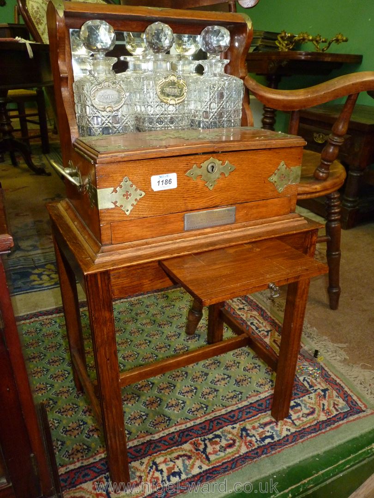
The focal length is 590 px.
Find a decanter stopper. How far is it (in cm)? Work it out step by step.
Location: (98, 37)
Edges: (85, 22), (110, 50)
Span in the image = sqrt((110 - 85)**2 + (50 - 22)**2) = 38 px
Real span ~ 6.2 cm
Distance from the camera = focal length * real span / span in the image = 590 * 6.2 / 38 = 96.3 cm
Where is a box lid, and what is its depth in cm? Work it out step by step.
Location: (181, 142)
Edges: (75, 148), (303, 138)
Span in the image = sqrt((303 - 75)**2 + (148 - 138)**2) = 228 px
Real span ~ 37.1 cm
Distance from the camera = focal length * real span / span in the image = 590 * 37.1 / 228 = 96.0 cm
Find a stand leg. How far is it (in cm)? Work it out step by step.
Location: (108, 372)
Edges: (96, 273), (120, 481)
Span in the image = sqrt((120 - 96)**2 + (481 - 273)**2) = 209 px
Real span ~ 35.3 cm
Distance from the camera = focal length * real span / span in the image = 590 * 35.3 / 209 = 99.7 cm
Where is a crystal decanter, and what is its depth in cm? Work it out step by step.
Location: (101, 87)
Edges: (95, 20), (106, 134)
Span in the image = sqrt((106 - 95)**2 + (134 - 20)**2) = 115 px
Real span ~ 19.6 cm
Distance from the camera = focal length * real span / span in the image = 590 * 19.6 / 115 = 100.6 cm
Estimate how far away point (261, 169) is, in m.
1.018
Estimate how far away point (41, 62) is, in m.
1.665
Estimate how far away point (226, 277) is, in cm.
90.1
